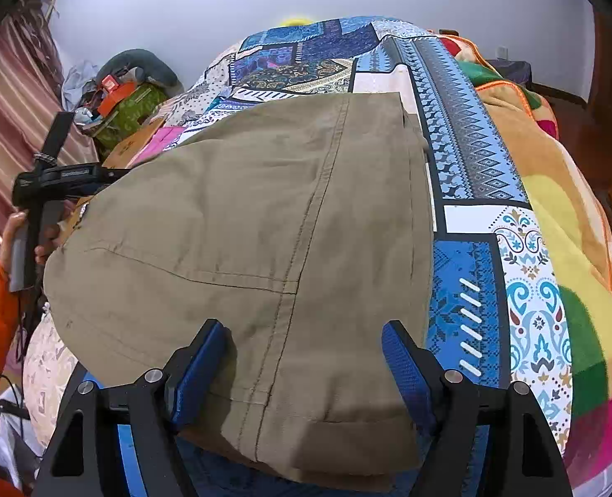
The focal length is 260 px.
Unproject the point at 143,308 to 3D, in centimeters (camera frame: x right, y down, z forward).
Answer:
(-9.4, 3.4, 12.4)

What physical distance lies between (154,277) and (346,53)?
1.789 feet

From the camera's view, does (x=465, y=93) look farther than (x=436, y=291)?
Yes

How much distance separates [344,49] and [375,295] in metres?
0.563

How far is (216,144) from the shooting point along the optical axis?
0.711ft

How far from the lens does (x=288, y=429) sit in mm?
86

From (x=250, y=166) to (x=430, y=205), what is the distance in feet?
0.446

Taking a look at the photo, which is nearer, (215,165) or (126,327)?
(126,327)

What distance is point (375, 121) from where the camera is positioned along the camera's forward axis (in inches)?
8.59

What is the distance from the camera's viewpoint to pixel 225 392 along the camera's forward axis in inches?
3.75

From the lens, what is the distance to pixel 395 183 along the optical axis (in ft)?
0.552

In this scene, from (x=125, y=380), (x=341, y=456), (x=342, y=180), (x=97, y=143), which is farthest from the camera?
(x=97, y=143)

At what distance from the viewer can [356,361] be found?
0.340ft

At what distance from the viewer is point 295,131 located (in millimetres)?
226

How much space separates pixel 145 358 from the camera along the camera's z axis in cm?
10.6

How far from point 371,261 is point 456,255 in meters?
0.062

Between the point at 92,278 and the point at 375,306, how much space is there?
189 millimetres

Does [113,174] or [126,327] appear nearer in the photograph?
[126,327]

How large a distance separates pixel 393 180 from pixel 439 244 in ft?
0.180

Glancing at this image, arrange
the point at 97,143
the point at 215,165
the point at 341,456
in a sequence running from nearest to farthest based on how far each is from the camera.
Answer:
the point at 341,456 → the point at 215,165 → the point at 97,143

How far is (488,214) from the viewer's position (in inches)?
5.99

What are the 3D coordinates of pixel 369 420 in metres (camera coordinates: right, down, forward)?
(0.027, 0.071, 0.087)

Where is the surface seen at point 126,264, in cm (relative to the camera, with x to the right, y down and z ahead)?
(-12.1, 1.0, 14.2)
